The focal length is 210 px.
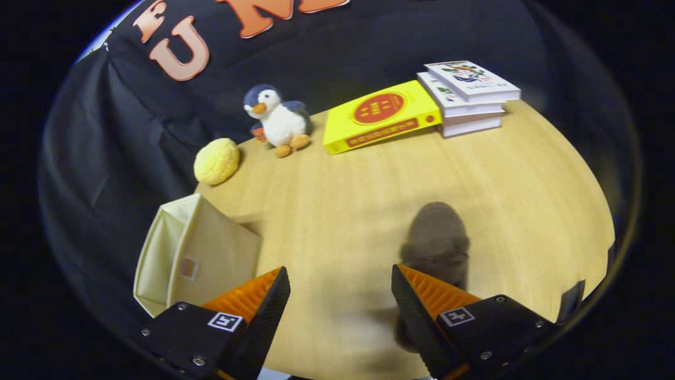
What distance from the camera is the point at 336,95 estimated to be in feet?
2.229

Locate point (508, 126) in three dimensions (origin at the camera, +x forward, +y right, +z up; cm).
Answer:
(34.7, 40.9, 17.2)

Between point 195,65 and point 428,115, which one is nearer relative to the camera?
point 428,115

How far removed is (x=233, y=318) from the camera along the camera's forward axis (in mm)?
65

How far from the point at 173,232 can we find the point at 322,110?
67.9 cm

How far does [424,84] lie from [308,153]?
0.401m

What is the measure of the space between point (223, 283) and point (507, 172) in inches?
21.26

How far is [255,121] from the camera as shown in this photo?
2.656 feet

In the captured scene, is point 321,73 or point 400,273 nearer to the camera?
point 400,273

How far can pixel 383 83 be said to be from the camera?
2.011 feet

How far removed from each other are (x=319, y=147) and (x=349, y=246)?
319 millimetres

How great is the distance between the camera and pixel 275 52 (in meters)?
0.527

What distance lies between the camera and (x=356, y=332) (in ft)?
0.759

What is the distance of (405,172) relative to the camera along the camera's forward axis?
38.0cm

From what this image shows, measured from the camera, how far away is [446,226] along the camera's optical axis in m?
0.220

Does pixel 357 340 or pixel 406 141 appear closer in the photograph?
pixel 357 340

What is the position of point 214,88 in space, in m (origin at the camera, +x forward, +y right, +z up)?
(0.658, -0.519, 0.489)

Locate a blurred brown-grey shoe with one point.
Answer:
[436,244]

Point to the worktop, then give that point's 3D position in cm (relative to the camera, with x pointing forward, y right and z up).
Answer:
[339, 204], at (39.2, 0.3, -3.1)
